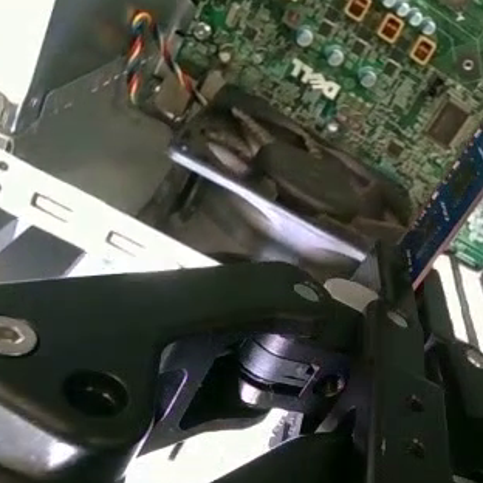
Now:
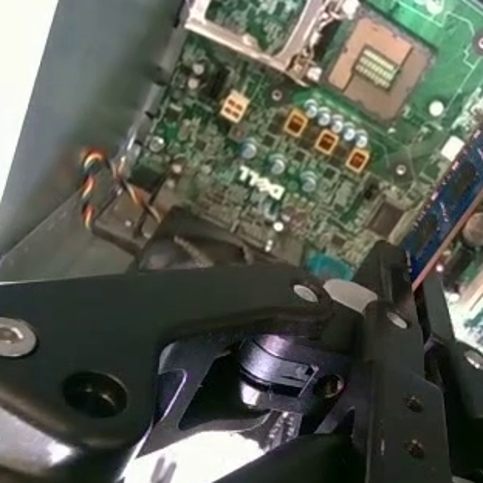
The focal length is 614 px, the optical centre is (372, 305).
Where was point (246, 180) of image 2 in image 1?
[299, 76]
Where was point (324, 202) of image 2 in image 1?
[382, 102]
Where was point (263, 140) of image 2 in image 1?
[320, 28]
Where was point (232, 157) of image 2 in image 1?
[285, 47]
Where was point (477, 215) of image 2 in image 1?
out of view
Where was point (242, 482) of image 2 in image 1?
on the gripper
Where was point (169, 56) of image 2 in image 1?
out of view
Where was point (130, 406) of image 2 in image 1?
on the gripper
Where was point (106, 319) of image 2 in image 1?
on the gripper
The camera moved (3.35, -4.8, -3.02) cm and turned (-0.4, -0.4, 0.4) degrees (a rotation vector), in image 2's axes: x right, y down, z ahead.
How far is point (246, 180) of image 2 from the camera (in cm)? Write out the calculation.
Match in image 1: (299, 76)
Lens distortion: small
Without the rotation = (299, 76) rotated by (0.4, 0.4, -0.4) degrees = (302, 72)
Disparity in y = 72 - 180 = -108 px
Pixels from centre = 72 - 305 = -233 px
Depth = (focal length * move down - pixels from centre * move ahead) / disparity = (614 * (-4.8) - (-233) * (-3.02)) / (-108) = (-2947.2 - 703.66) / (-108) = -3650.86 / (-108) = 33.8 cm
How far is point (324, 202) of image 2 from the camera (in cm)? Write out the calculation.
Match in image 1: (382, 102)
Lens distortion: small
Without the rotation = (382, 102) rotated by (0.4, 0.4, -0.4) degrees = (385, 97)
Disparity in y = 97 - 202 = -105 px
Pixels from centre = 97 - 305 = -208 px
Depth = (focal length * move down - pixels from centre * move ahead) / disparity = (614 * (-4.8) - (-208) * (-3.02)) / (-105) = (-2947.2 - 628.16) / (-105) = -3575.36 / (-105) = 34.1 cm
